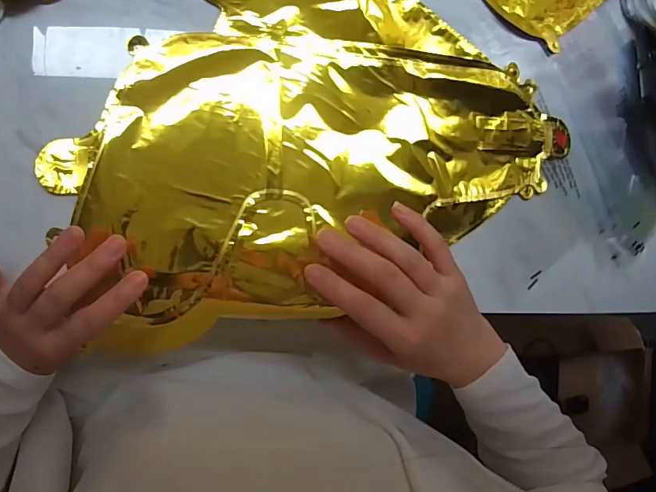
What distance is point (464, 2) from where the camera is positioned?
401 millimetres

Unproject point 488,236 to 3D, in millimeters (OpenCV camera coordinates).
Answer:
(141, -8, 407)

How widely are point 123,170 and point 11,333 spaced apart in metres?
0.142

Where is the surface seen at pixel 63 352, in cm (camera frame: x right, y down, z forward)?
(-17.4, 7.2, 28.2)

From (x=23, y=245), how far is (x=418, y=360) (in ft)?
0.981

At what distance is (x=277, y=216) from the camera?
351 millimetres

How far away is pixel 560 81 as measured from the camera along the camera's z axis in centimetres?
43.3

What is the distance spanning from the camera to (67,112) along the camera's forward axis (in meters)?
0.305

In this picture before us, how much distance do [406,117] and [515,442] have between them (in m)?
0.292

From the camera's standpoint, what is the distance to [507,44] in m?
0.413

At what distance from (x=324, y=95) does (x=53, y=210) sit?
21.9cm

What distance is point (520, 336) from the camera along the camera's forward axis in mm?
792

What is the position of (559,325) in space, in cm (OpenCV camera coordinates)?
(42.6, 14.3, 80.6)

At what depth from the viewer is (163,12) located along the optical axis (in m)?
0.325

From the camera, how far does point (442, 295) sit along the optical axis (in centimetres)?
33.4

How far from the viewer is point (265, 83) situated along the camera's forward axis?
34.5 centimetres
